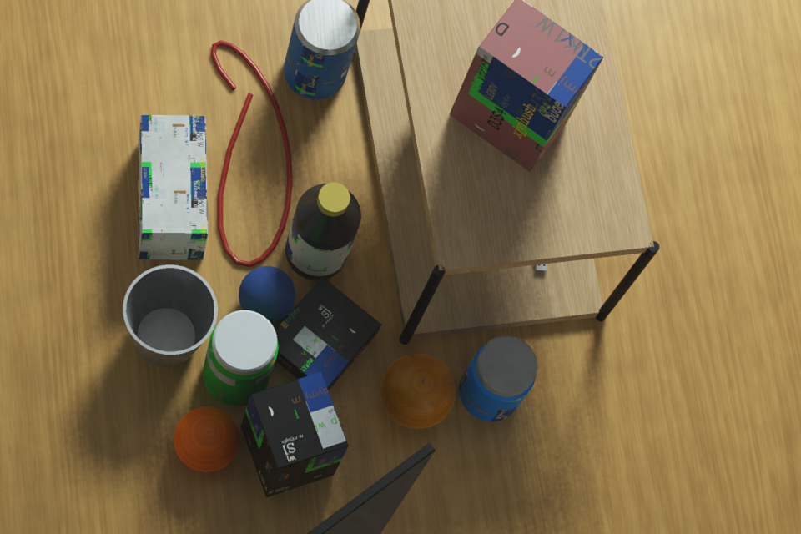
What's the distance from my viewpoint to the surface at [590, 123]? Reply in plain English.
Somewhere near 6.9ft.
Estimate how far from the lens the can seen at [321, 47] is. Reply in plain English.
The can seen at [321, 47] sits about 7.2ft away.
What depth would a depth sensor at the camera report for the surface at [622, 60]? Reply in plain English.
7.8ft or so.
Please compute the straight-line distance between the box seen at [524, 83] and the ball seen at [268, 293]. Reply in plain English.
It's about 1.2ft.
